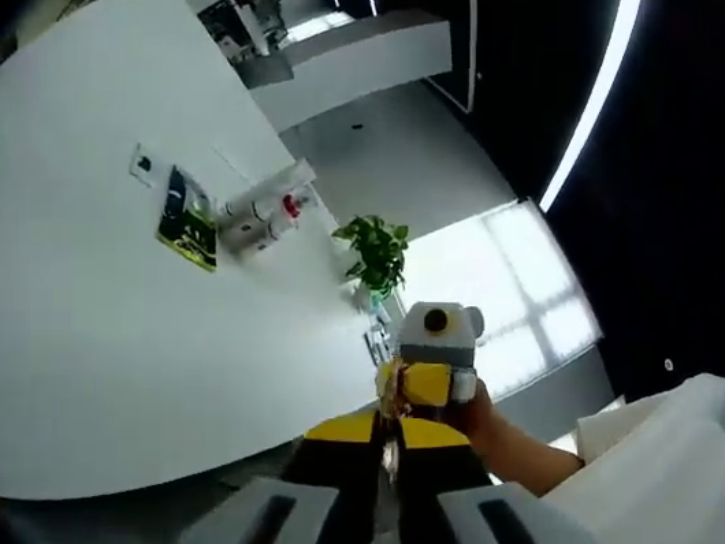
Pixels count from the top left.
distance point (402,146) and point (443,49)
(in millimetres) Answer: Somewhere around 1304 millimetres.
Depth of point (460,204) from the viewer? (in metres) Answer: Roughly 2.830 metres from the viewpoint.
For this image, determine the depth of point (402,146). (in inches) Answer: 124.1 inches or so.
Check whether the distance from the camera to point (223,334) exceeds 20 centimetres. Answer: Yes
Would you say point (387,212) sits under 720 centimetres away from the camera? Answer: Yes
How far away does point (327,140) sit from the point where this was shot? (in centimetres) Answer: 337.4 centimetres.
